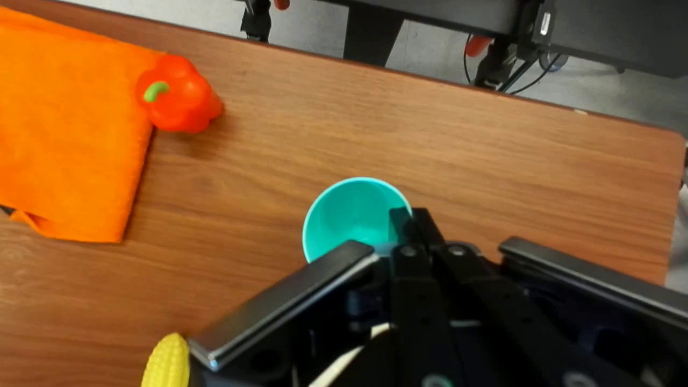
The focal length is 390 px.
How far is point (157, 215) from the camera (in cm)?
32.0
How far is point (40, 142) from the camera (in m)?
0.304
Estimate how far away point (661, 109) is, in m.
1.171
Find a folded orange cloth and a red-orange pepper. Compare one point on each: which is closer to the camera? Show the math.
Folded orange cloth: at (70, 134), depth ~ 30.6 cm
Red-orange pepper: at (179, 99), depth ~ 26.9 cm
Comparison: 26.9 < 30.6
Answer: red-orange pepper
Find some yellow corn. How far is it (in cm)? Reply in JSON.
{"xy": [167, 360], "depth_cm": 28.7}
